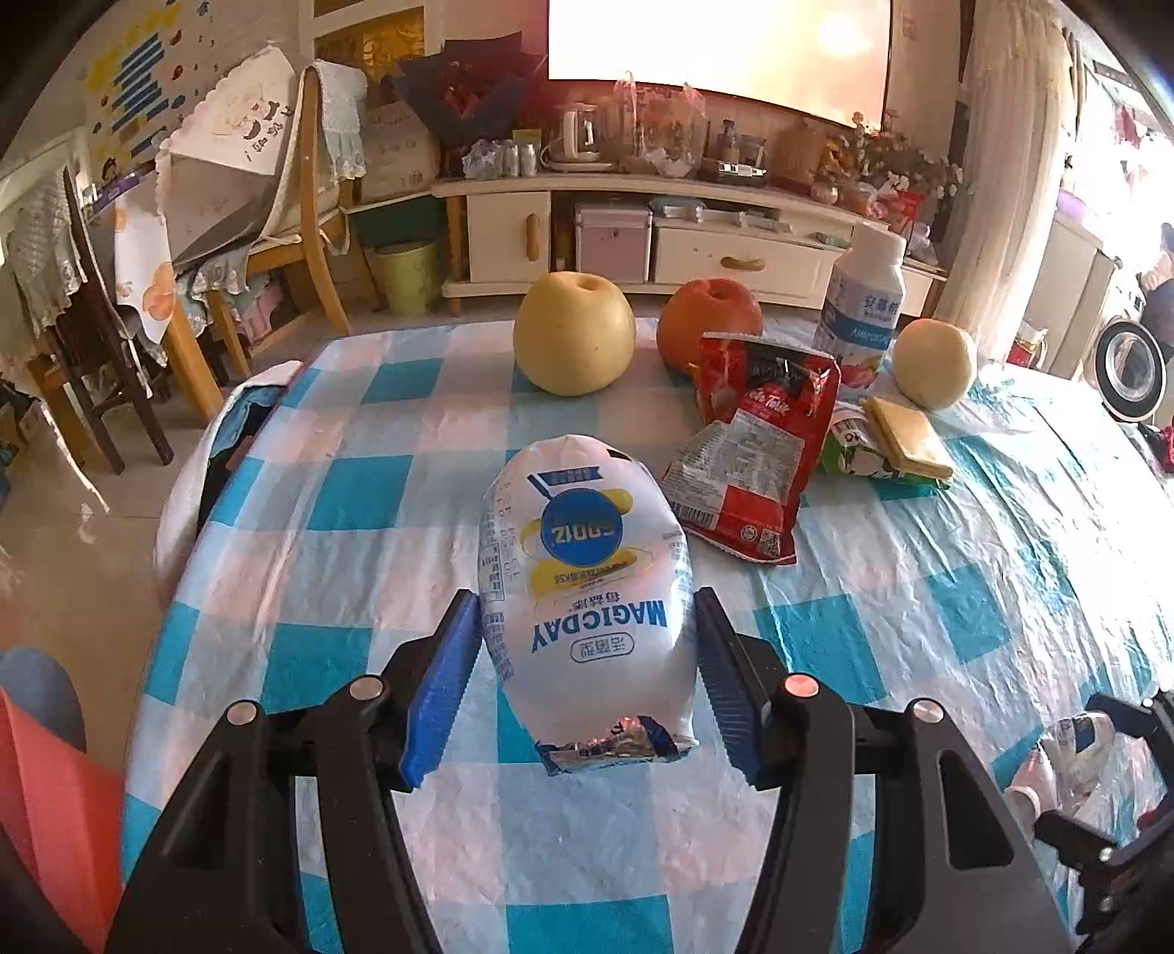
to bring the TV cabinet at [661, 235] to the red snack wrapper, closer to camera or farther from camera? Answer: closer
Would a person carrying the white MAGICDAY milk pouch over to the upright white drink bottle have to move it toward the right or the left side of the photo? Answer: right
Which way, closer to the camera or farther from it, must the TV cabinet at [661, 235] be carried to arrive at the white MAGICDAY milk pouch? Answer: closer
